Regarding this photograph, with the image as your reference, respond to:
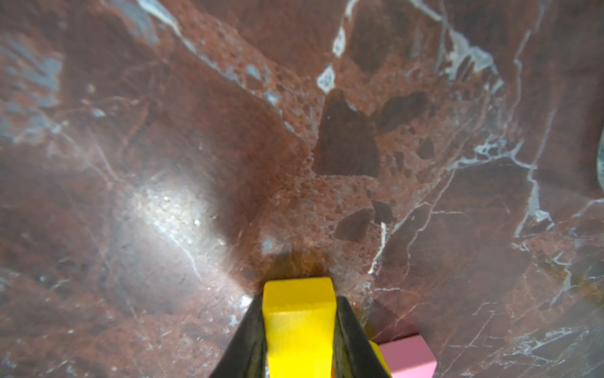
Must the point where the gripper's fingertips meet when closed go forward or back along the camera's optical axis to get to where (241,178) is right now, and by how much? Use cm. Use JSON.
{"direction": "back", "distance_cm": 2.4}

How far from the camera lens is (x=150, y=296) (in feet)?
0.276

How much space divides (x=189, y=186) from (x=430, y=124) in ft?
0.282

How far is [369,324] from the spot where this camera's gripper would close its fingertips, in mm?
49

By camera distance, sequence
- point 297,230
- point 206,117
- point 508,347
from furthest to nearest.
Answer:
point 508,347 > point 297,230 > point 206,117

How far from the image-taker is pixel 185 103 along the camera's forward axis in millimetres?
60

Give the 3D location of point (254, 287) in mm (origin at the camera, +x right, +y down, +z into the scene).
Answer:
(-20, 40, 92)

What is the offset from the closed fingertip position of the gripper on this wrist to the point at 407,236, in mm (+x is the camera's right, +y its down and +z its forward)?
(48, -30, 1)

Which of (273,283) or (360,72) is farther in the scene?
(273,283)

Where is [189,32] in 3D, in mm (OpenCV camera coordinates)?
(-29, -37, 54)

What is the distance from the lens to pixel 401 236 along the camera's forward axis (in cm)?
9.5

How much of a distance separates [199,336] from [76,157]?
0.083m

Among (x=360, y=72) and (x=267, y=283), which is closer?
(x=360, y=72)

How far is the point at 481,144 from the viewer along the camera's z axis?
0.083 meters

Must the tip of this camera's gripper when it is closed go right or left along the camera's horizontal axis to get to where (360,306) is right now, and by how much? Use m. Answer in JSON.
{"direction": "right", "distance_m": 0.031}

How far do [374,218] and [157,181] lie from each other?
80 millimetres

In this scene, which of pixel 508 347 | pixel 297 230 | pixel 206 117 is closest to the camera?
pixel 206 117

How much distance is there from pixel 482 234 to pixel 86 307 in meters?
0.174

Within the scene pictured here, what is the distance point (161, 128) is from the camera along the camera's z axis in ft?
0.202

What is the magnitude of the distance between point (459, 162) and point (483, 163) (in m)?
0.012

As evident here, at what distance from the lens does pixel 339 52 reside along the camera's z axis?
0.202 ft

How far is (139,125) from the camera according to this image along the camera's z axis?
0.198 feet

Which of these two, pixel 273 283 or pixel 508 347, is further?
pixel 508 347

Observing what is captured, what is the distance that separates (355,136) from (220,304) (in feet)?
0.283

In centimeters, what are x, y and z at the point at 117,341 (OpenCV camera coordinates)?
(-7.8, 6.1, 9.0)

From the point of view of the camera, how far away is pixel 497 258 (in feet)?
0.374

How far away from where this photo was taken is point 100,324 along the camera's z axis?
0.278 ft
